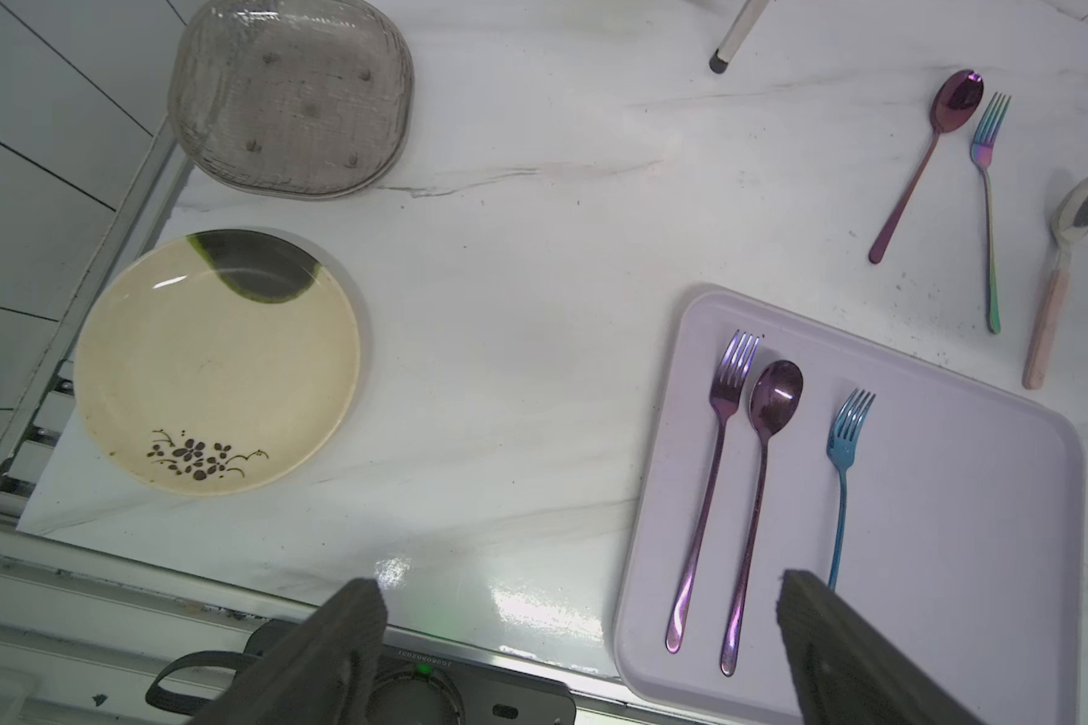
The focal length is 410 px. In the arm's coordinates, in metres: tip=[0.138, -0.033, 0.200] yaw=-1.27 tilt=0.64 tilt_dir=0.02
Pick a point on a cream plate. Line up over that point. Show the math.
Cream plate: at (220, 365)
Where the gripper would land: (498, 477)
Error right in the picture: about -0.174 m
Error up in the picture: about 0.068 m
Picture right, in the arm's axes = (cos(yaw), sin(yaw)) = (cos(-1.27), sin(-1.27)) = (0.296, -0.955)
Picture up, in the arm's axes = (-sin(yaw), cos(yaw)) = (0.955, 0.296)
Move = error right * picture right + error up * picture up = -0.174 * (0.296, -0.955) + 0.068 * (0.955, 0.296) = (0.013, 0.186) m
Target = tip + move = (0.138, -0.033) + (0.013, 0.186) = (0.151, 0.153) m
Distance to move = sqrt(0.013^2 + 0.186^2) = 0.186 m
Lined up before moving (within 0.02 m)? 0.186 >= 0.02, so no
